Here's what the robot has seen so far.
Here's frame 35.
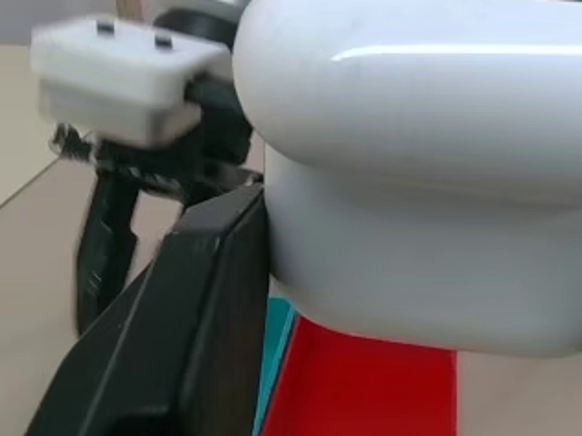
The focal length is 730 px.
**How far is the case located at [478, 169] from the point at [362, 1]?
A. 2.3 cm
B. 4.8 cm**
A. 2.3 cm

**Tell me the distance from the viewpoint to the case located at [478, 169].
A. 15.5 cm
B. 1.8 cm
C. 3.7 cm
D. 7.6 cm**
D. 7.6 cm

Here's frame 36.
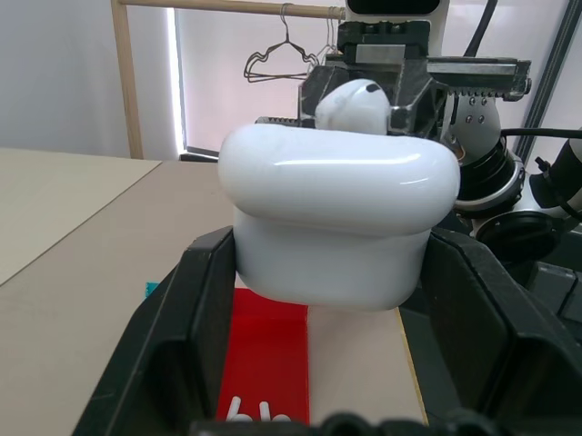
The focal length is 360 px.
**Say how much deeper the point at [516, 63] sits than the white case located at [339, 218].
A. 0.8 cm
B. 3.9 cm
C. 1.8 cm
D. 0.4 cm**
B. 3.9 cm

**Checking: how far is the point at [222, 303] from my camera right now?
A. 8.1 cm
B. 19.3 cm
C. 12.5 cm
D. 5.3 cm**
A. 8.1 cm

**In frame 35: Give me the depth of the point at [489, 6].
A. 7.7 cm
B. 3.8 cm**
A. 7.7 cm

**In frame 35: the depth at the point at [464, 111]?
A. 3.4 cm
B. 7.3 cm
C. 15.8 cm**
B. 7.3 cm

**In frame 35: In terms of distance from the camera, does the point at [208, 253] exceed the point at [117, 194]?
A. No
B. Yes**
A. No

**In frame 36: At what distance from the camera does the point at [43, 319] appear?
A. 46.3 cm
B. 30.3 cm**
B. 30.3 cm

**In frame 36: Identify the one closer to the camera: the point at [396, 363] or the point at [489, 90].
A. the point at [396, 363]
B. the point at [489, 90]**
B. the point at [489, 90]

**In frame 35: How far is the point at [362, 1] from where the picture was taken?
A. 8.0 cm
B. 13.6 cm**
A. 8.0 cm

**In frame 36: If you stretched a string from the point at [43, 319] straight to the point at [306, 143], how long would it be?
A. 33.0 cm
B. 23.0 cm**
A. 33.0 cm

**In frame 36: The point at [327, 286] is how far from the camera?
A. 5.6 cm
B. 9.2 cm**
B. 9.2 cm

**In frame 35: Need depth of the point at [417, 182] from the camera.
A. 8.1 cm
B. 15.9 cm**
A. 8.1 cm

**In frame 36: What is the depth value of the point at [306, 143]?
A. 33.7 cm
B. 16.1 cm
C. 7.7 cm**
C. 7.7 cm

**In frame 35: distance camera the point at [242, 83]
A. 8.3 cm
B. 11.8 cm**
A. 8.3 cm

